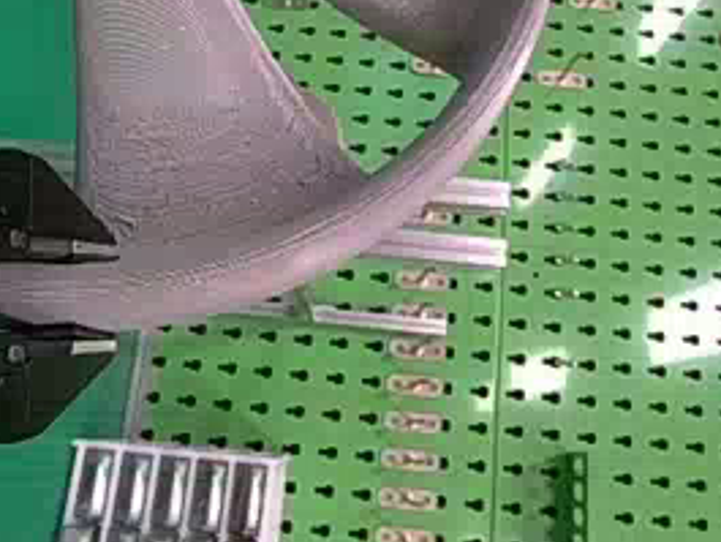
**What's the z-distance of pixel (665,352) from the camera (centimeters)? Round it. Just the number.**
84

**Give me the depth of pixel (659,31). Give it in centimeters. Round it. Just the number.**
98

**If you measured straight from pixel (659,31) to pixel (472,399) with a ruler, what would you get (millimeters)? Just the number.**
684

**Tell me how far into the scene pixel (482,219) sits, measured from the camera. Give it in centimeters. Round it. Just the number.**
89

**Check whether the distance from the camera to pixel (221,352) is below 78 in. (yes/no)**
yes

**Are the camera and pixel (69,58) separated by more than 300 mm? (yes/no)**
yes

